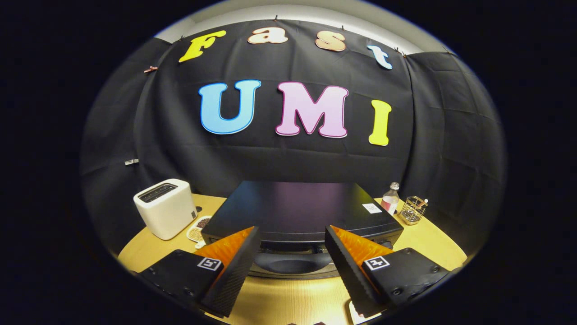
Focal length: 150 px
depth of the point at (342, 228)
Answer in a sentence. Measured from the camera, the point at (342, 228) is 197 millimeters away.
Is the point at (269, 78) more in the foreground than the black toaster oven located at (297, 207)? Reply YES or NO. NO
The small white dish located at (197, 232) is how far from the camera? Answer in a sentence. The small white dish located at (197, 232) is at a depth of 344 millimeters.
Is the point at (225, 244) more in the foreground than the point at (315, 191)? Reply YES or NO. YES
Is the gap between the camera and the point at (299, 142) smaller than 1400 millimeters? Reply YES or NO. YES
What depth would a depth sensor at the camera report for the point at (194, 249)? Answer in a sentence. The point at (194, 249) has a depth from the camera of 284 millimeters.
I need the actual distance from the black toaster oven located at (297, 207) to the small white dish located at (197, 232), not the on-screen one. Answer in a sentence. The actual distance between the black toaster oven located at (297, 207) and the small white dish located at (197, 232) is close to 348 millimeters.
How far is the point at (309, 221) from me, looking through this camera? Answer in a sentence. From the viewpoint of this photo, the point at (309, 221) is 218 millimeters away.
